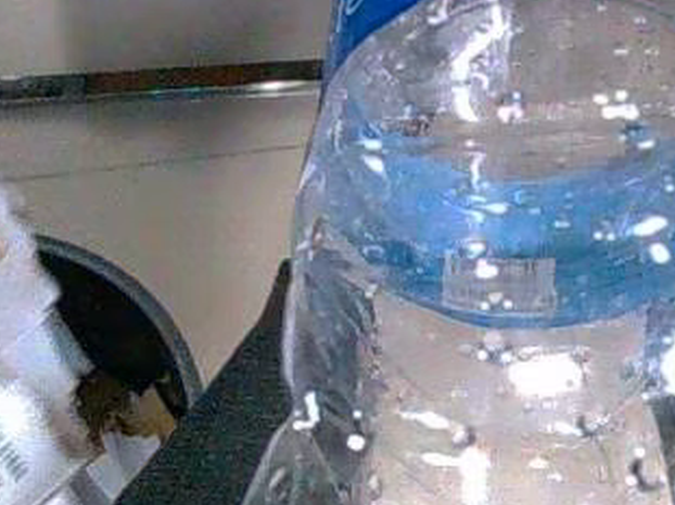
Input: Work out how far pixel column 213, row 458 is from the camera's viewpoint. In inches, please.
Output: 2.8in.
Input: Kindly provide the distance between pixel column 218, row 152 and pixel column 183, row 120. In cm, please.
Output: 4.7cm.
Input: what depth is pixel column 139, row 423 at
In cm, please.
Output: 70.2cm.
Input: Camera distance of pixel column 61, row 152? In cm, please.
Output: 85.6cm.
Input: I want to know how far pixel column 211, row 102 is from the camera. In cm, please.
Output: 87.5cm.
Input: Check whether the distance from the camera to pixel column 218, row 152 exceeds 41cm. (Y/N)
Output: Y.
